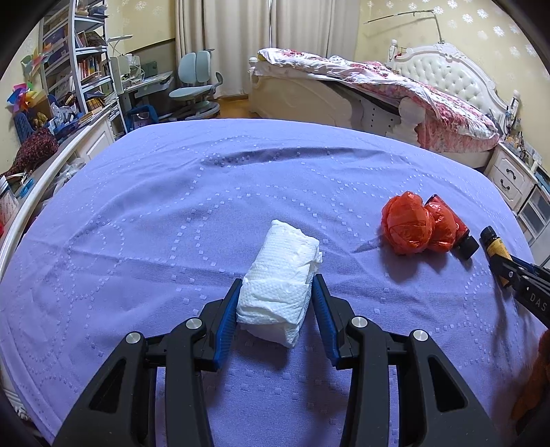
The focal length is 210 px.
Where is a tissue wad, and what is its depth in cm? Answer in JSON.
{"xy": [275, 291], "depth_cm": 9.4}
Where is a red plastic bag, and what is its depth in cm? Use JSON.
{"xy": [407, 224], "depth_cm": 12.4}
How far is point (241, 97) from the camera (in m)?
2.342
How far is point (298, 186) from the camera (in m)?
0.196
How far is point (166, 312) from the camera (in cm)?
11.4
